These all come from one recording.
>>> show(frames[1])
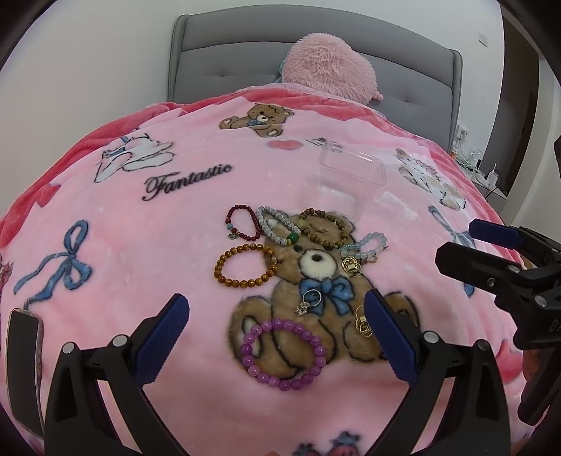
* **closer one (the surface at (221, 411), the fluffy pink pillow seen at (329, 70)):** The surface at (221, 411).
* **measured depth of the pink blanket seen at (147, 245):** 23.2 centimeters.
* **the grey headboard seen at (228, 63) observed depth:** 77.3 centimeters.
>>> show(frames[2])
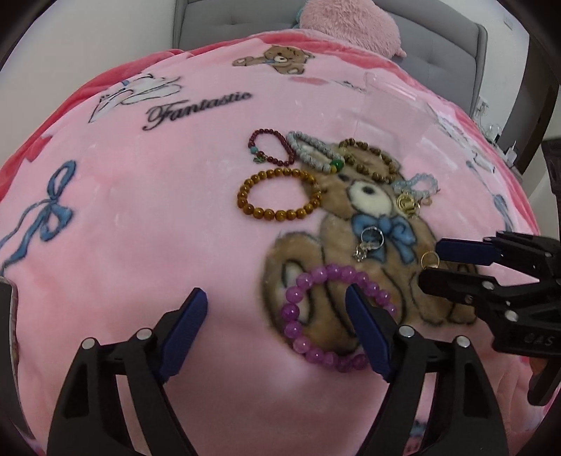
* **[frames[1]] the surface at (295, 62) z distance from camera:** 62.5 centimeters.
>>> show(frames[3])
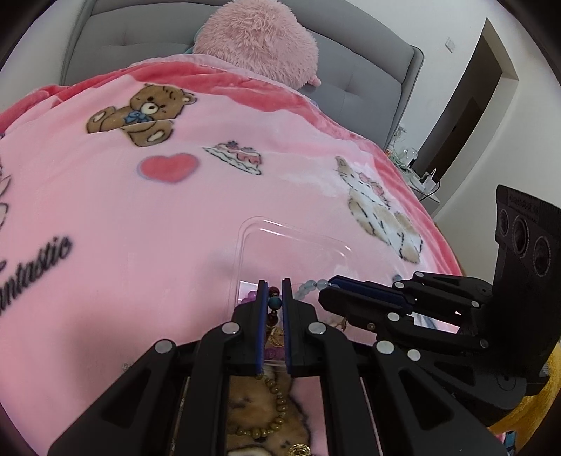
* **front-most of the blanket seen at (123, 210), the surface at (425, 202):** The blanket seen at (123, 210).
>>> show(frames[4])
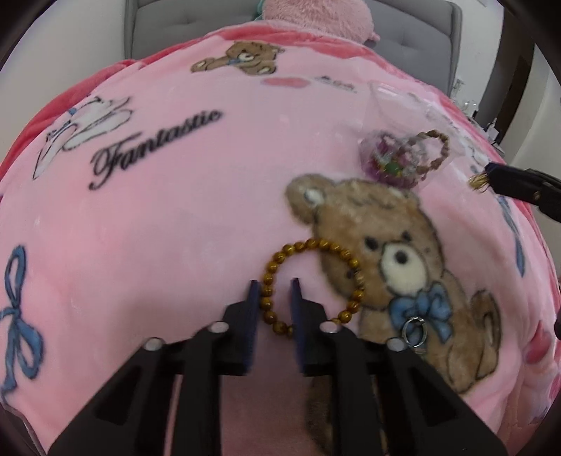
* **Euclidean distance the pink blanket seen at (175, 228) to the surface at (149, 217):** 2.5 centimeters.
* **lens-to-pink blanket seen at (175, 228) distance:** 13.6 centimeters.
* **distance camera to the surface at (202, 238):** 13.5 centimeters.
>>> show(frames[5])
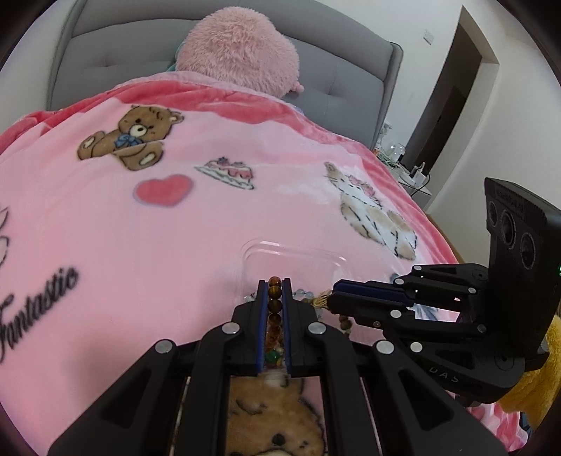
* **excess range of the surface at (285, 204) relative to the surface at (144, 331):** 17.4 centimeters.
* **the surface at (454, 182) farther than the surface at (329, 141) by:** 97.6 centimeters.
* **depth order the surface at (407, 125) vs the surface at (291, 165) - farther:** The surface at (407, 125).
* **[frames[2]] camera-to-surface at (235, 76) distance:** 32.8 centimeters.
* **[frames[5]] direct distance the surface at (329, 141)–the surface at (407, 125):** 94.6 centimeters.
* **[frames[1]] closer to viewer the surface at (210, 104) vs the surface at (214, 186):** The surface at (214, 186).
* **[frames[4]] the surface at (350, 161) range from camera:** 19.6 centimeters.
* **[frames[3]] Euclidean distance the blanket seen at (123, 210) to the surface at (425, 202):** 126.6 centimeters.
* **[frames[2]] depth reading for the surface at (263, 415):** 8.0 centimeters.
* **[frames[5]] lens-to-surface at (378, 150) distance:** 102.7 centimeters.
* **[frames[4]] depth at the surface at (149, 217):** 13.8 centimeters.
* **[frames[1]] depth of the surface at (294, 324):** 17.7 centimeters.
